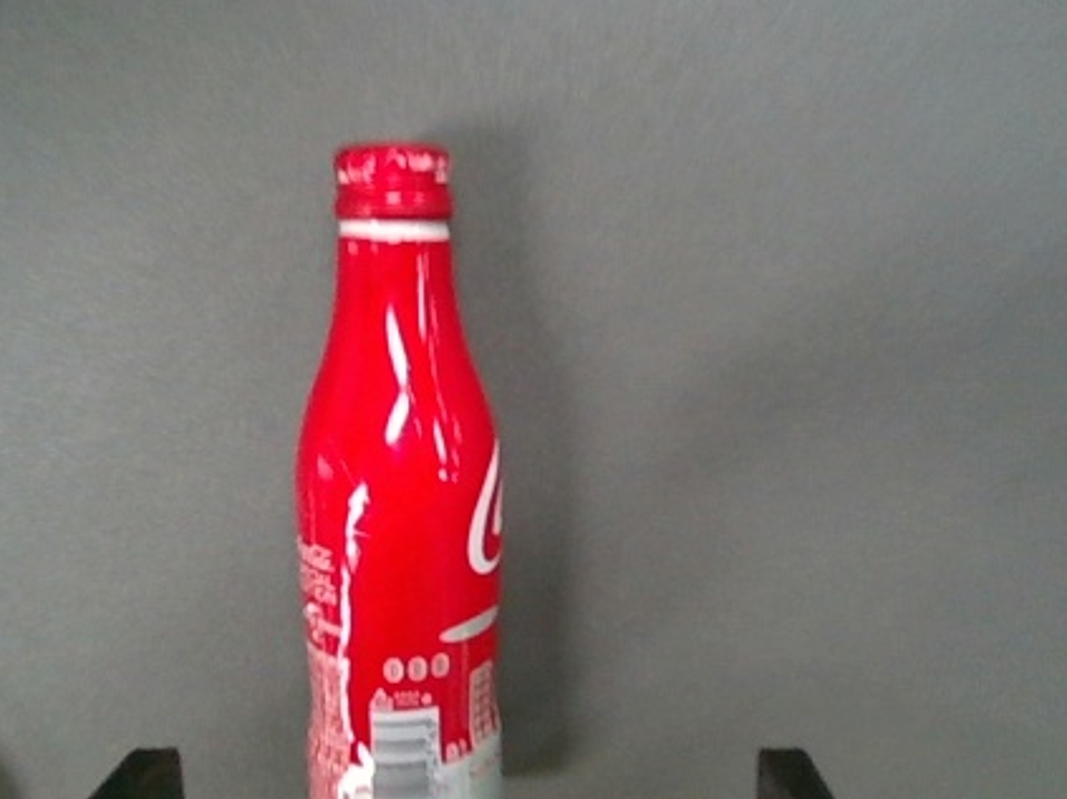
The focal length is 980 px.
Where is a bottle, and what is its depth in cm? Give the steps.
Location: (399, 497)
Endpoints: (298, 519), (500, 519)
Size in the image = 500 - 298 = 202 px
Physical size ≈ 4.8 cm
Distance = focal length * physical size / size in the image = 980 * 4.8 / 202 = 23.3 cm
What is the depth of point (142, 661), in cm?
28.7
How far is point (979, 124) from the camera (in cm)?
25.0
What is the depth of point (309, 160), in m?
0.257
